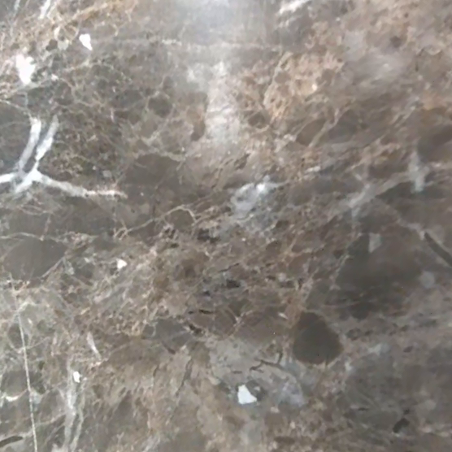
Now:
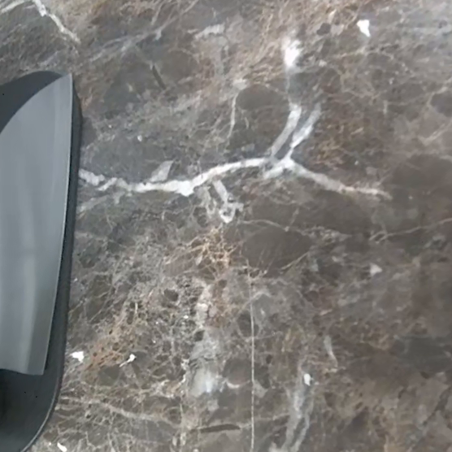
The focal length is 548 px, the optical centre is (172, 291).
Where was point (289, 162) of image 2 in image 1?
[36, 174]
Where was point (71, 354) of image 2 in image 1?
out of view
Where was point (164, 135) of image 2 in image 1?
out of view
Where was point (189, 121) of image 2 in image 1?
out of view
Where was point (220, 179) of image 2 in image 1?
out of view
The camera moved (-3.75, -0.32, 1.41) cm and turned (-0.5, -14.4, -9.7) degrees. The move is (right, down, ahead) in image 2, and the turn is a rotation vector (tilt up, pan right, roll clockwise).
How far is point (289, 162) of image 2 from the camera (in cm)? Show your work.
In image 1: (36, 174)
Lens distortion: small, but non-square pixels can throw off triangulation
Estimated depth ≈ 22.4 cm
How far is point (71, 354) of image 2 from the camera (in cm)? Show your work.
In image 1: out of view, so can't triangulate
Estimated depth ≈ 25.5 cm
